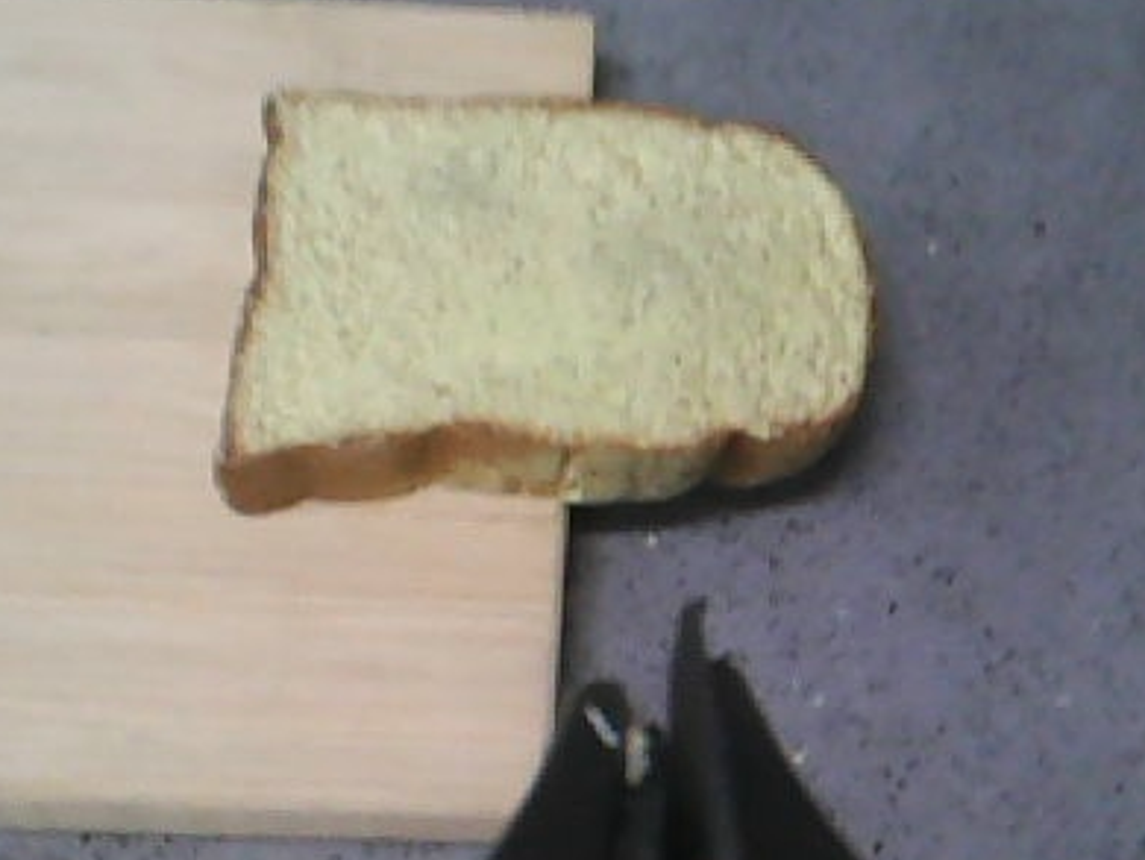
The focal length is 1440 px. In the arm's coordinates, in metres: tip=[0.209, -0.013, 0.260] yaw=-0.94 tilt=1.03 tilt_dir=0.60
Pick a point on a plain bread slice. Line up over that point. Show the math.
Plain bread slice: at (538, 303)
Where the gripper would land: below the picture
Gap right in the picture ~ -0.020 m
Gap up in the picture ~ 0.166 m
Picture right, in the arm's axes = (cos(yaw), sin(yaw)) = (cos(-0.94), sin(-0.94)) = (0.590, -0.808)
Picture up, in the arm's axes = (-sin(yaw), cos(yaw)) = (0.808, 0.590)
Move = gap right * picture right + gap up * picture up = -0.020 * (0.590, -0.808) + 0.166 * (0.808, 0.590) = (0.122, 0.114) m
Goal = tip + move = (0.209, -0.013) + (0.122, 0.114) = (0.331, 0.101) m
Distance to move = sqrt(0.122**2 + 0.114**2) = 0.167 m
Already lined up (within 0.02 m)? 0.167 >= 0.02, so no
